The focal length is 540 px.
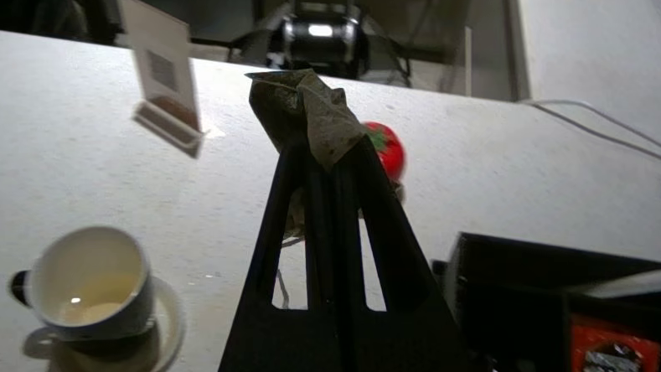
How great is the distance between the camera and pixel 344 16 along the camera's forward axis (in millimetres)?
1376

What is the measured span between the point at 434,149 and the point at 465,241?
201 millimetres

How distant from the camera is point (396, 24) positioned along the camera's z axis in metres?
1.737

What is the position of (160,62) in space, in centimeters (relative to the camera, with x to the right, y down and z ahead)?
(-18.7, -13.5, 56.6)

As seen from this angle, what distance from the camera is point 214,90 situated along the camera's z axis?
0.662m

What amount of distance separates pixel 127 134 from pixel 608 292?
1.668 feet

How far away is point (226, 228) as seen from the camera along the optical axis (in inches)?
21.15

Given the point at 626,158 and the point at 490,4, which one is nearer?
the point at 626,158

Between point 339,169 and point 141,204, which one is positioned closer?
point 339,169

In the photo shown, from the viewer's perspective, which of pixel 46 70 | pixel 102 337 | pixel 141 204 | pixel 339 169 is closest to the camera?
pixel 339 169

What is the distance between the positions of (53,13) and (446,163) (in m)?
0.841

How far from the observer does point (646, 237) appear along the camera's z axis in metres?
0.550

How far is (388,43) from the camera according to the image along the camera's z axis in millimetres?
1664

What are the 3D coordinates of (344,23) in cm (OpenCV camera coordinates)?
(3.1, -41.6, 136.2)

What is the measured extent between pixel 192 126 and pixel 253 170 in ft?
0.309

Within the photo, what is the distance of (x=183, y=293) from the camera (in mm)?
491

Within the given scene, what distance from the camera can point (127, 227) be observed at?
0.532 m

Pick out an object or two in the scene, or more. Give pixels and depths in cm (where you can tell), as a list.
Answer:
- little pale water (92, 300)
- crumpled beige tea bag (303, 105): 11.5 cm
